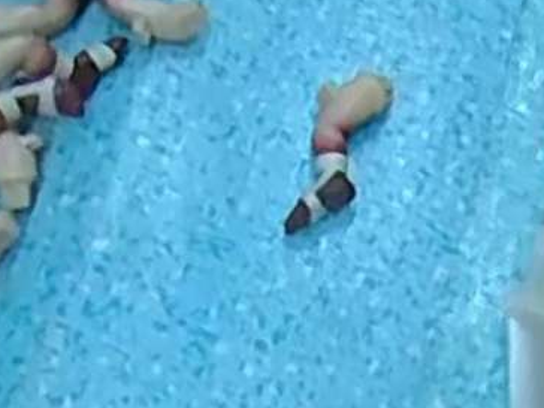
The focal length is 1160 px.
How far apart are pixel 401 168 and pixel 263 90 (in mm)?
33

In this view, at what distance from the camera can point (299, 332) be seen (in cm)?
21.4

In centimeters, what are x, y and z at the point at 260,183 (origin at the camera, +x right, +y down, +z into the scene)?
(-0.2, -0.4, 22.7)

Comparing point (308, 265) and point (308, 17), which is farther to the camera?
point (308, 17)

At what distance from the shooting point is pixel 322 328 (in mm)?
214

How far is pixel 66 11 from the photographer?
0.237 m

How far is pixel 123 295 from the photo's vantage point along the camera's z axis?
0.216m

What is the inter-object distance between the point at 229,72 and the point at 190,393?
0.067 metres

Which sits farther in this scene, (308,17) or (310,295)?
(308,17)

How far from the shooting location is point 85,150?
229 millimetres

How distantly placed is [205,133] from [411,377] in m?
0.063

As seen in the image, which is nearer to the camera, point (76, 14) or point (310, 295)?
point (310, 295)

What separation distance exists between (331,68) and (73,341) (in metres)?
0.076

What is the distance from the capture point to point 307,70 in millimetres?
237

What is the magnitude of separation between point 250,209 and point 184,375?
35mm

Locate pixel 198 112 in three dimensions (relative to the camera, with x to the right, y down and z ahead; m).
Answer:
(-0.015, -0.018, 0.234)

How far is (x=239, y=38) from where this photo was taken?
0.241 m

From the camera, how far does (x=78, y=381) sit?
0.687 ft

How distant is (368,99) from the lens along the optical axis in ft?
0.741

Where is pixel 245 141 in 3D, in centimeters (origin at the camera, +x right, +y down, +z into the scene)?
(-0.5, -1.3, 23.1)
